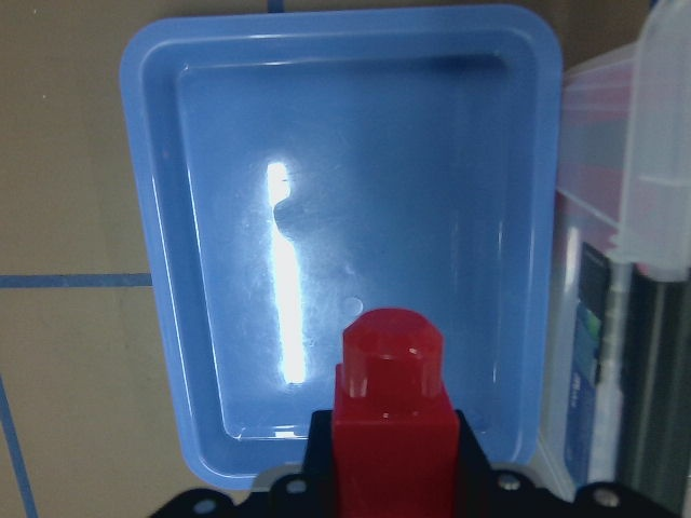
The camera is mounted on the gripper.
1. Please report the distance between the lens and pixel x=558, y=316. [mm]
366
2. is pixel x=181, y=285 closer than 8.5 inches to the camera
No
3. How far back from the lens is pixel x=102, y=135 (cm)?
33.2
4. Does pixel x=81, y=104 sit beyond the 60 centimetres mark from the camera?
No
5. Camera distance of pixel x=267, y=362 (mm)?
379
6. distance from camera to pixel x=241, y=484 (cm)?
38.0
